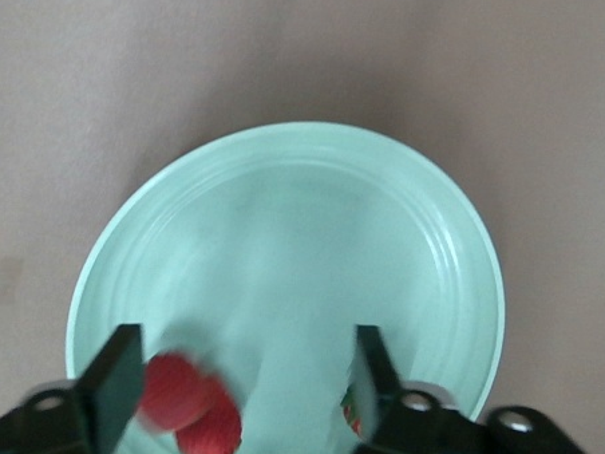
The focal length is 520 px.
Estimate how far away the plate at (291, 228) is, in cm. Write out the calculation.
Real span ≈ 19.2 cm
Edges: (74, 294), (503, 294)
Span in the image = 503 − 74 = 429 px
Depth = focal length × real span / span in the image = 520 × 19.2 / 429 = 23.3 cm
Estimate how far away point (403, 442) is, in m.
0.095
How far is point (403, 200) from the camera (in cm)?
24.3
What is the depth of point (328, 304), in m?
0.252
